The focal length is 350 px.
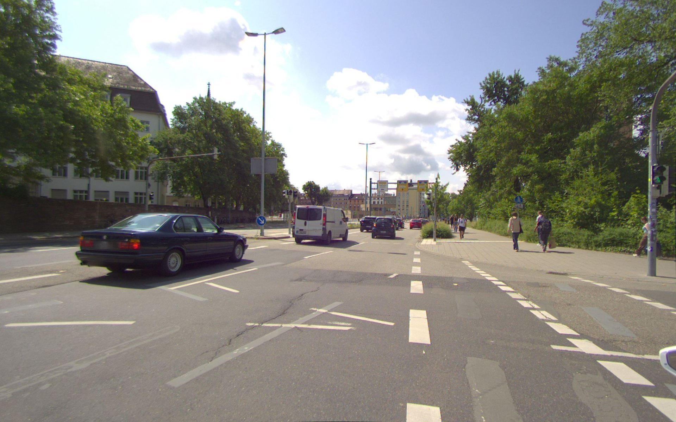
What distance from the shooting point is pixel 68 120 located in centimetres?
2150

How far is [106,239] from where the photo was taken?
663cm

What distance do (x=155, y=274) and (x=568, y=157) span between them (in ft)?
73.0

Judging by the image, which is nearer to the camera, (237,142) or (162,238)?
(162,238)

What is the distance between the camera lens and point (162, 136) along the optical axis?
43915 millimetres

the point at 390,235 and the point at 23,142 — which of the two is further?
the point at 390,235

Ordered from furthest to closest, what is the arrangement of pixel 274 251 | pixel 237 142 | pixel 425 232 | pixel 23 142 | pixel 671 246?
pixel 237 142 > pixel 425 232 > pixel 23 142 > pixel 671 246 > pixel 274 251

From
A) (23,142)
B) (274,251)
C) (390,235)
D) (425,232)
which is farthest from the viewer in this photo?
(425,232)

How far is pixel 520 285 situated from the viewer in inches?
292

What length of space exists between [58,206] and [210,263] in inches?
912

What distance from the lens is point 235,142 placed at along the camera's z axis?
46663mm

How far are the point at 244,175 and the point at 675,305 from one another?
150 feet

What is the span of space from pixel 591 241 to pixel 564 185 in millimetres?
3811

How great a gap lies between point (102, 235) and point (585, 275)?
11658 millimetres

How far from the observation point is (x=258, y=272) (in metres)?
8.54

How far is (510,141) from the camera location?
32.6m

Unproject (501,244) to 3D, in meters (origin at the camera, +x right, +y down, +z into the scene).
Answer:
(8.10, 1.50, 17.42)

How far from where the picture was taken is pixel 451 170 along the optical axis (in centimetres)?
4529

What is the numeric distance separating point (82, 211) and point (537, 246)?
31709mm

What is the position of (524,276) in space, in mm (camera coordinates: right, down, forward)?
(4565, 1504, 8586)

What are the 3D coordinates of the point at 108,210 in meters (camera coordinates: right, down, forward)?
(-20.06, -0.29, 29.96)

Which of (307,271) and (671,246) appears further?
(671,246)

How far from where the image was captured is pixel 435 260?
11.9 m
